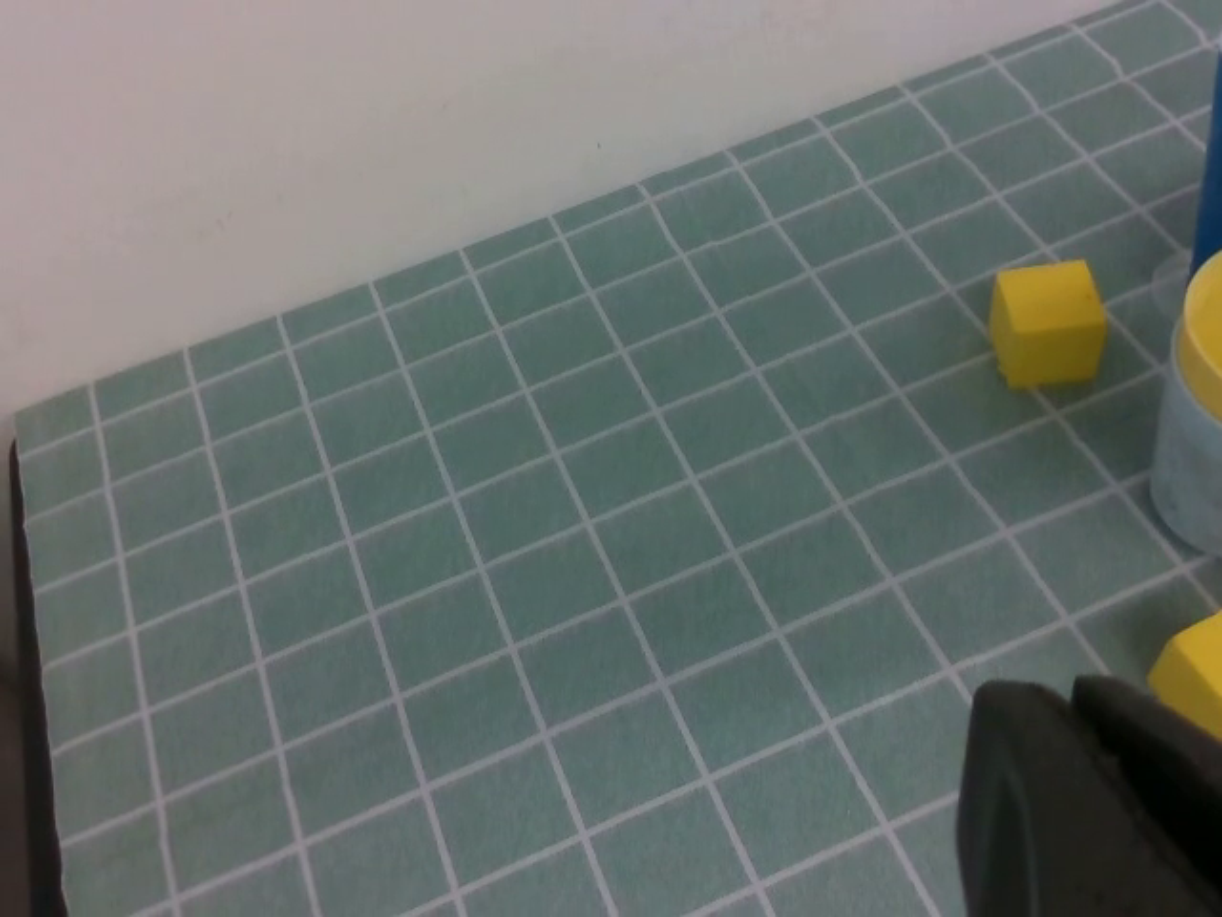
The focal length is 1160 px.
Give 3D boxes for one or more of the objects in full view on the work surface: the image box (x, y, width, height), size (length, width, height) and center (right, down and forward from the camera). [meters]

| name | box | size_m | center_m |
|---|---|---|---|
| yellow cube | [989, 260, 118, 128] | [0.041, 0.034, 0.040] | [0.178, -0.052, 0.486] |

